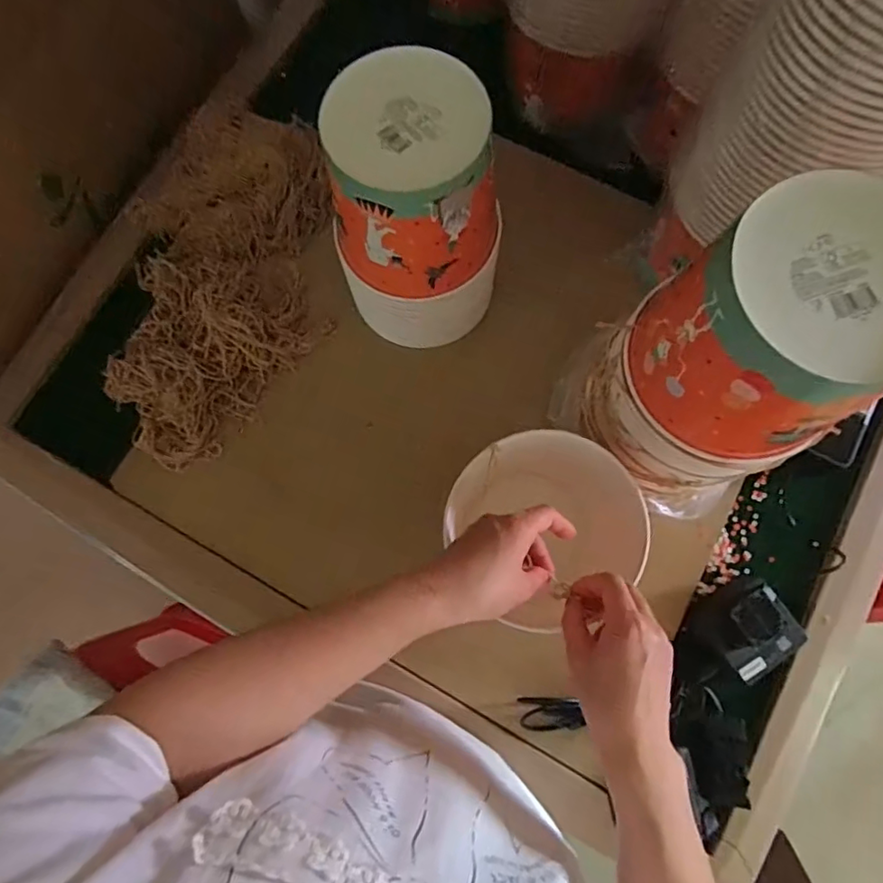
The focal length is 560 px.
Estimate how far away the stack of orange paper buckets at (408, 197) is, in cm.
53.3
